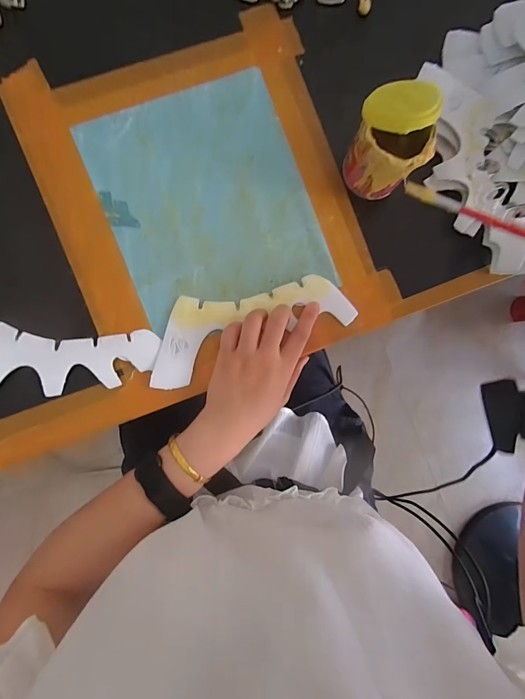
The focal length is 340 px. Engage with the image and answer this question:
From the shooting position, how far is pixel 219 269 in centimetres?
35.9

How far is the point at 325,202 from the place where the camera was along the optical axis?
0.37 metres

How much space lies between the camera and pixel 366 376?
3.679 feet

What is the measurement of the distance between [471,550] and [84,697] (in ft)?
4.09

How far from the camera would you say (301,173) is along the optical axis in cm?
36.9

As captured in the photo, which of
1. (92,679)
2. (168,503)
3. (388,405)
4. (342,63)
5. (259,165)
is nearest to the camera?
(92,679)

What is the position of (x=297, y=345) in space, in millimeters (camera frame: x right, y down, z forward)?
(35, -4, 338)

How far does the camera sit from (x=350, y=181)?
362 mm

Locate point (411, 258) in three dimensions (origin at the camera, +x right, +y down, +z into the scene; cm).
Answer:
(17.7, -10.8, 40.8)

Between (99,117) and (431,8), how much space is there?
1.696ft

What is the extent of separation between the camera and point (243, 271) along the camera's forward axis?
1.184 ft

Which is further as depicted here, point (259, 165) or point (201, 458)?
point (259, 165)

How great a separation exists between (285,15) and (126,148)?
0.23m

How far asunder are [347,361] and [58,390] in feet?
2.96

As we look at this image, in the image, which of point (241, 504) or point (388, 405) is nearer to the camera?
point (241, 504)

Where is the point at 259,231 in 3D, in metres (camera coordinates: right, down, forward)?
(-0.003, -0.125, 0.362)

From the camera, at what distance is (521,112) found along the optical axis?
356 mm

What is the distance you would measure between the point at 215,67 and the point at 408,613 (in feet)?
1.66

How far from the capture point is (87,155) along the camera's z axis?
1.149 ft

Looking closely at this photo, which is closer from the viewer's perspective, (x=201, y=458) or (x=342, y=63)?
(x=201, y=458)

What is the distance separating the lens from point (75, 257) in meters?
0.34

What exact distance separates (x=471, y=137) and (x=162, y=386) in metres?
0.42

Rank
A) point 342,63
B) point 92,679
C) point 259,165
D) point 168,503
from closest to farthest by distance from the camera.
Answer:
point 92,679 < point 168,503 < point 259,165 < point 342,63
